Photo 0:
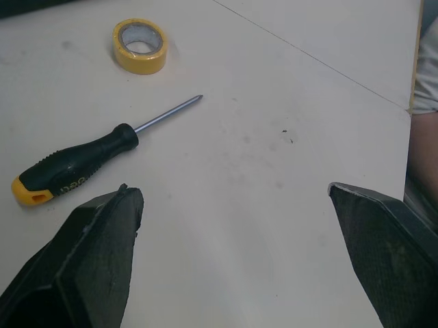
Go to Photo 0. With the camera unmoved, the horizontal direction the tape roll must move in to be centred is right.
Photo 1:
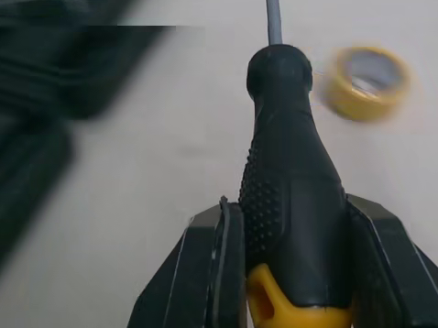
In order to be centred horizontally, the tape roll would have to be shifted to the left.
